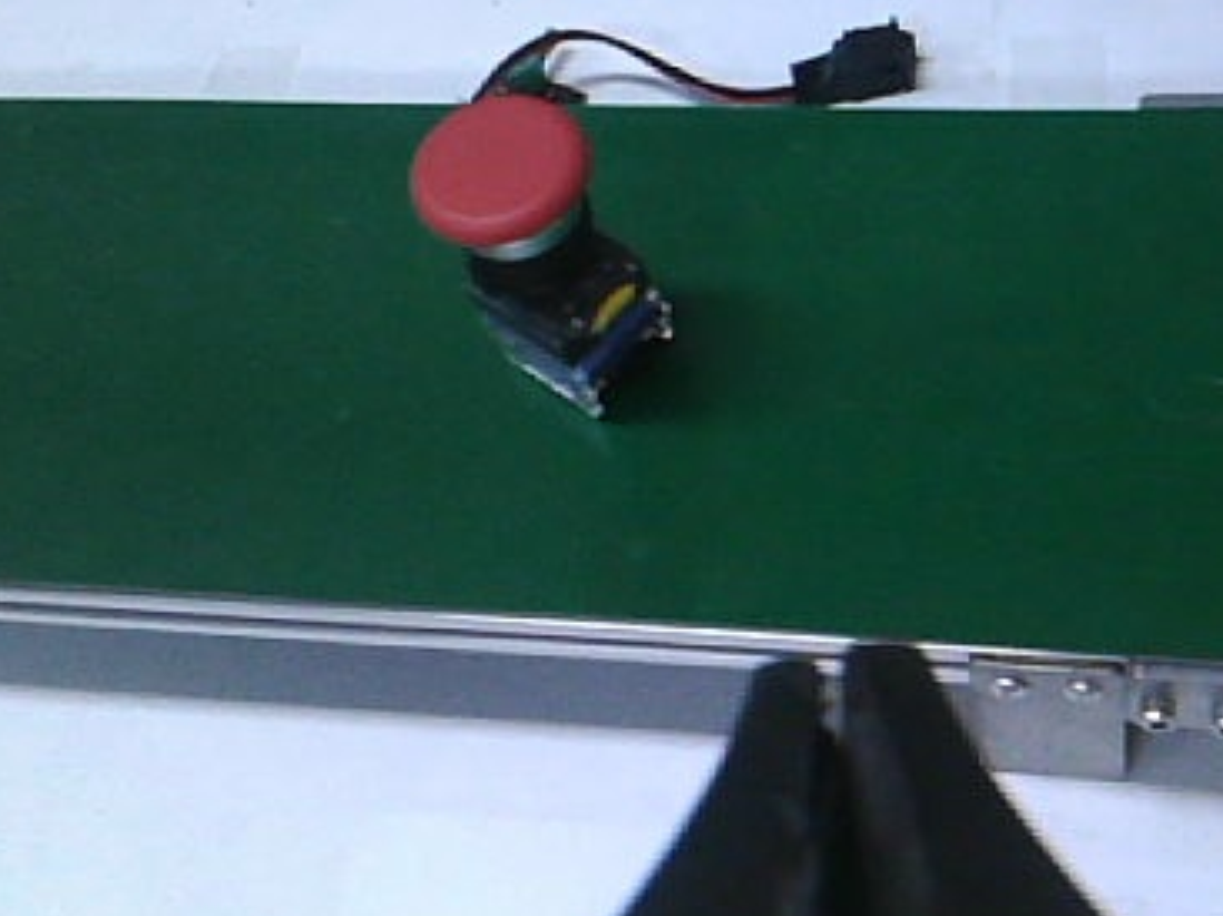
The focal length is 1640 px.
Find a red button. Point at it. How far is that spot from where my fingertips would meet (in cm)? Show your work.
Where the fingertips would meet: pixel (867, 784), depth ≈ 11.7 cm
Red button: pixel (506, 168), depth ≈ 33.8 cm
Forward = object depth - fingertip depth = 33.8 - 11.7 = 22.1 cm
Right of the fingertips ≈ -6.8 cm
Down from the fingertips ≈ -6.6 cm
Straight-line distance = √(forward² + right² + down²) = √(22.1² + (-6.8)² + (-6.6)²) = 24.0 cm
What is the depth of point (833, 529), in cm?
36.6
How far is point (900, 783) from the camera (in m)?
0.091
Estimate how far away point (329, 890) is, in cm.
40.9
